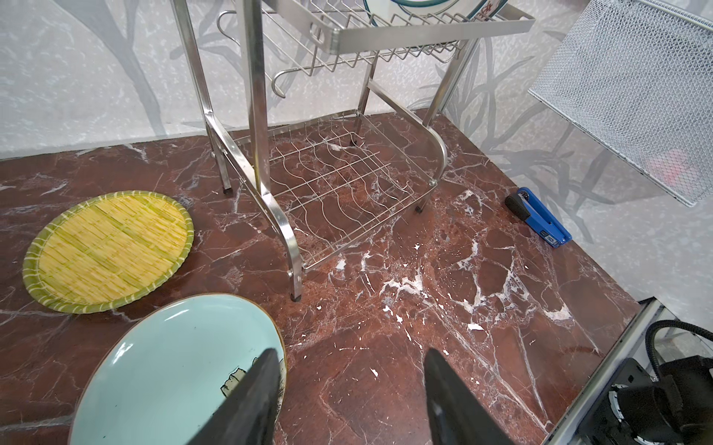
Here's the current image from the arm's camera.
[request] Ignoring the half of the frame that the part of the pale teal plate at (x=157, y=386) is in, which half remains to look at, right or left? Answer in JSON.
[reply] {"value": "right"}
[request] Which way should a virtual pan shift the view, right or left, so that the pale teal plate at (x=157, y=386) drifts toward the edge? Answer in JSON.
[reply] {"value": "right"}
